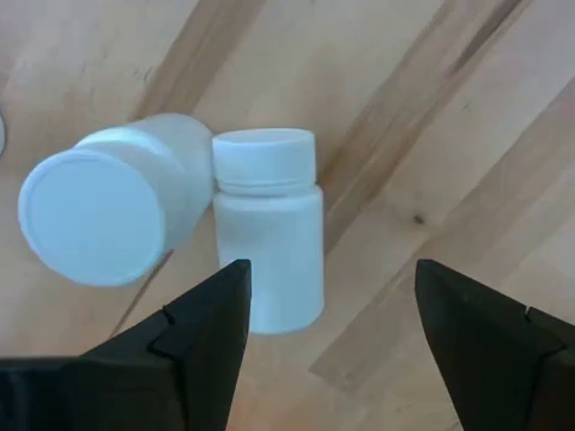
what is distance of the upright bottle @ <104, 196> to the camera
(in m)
roughly 0.096m
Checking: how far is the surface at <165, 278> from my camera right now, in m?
roughly 0.182m
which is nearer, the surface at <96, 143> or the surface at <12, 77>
the surface at <96, 143>
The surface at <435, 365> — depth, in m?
roughly 0.196m
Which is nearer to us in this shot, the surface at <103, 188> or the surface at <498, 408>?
the surface at <498, 408>
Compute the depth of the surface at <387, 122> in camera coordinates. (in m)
roughly 0.155m
